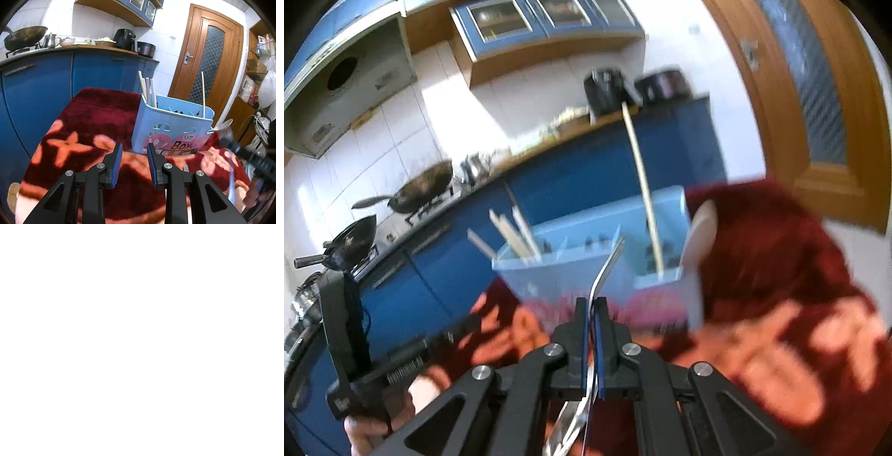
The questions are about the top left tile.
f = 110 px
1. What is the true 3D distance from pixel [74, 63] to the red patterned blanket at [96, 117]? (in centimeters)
Roughly 37.8 centimeters
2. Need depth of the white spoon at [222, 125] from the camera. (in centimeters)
Roughly 19.1 centimeters
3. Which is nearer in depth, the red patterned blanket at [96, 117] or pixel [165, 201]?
Pixel [165, 201]
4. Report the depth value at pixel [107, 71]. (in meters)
Roughly 0.675 meters
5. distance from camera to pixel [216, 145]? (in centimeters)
Roughly 29.5 centimeters
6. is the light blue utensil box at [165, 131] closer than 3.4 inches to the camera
No
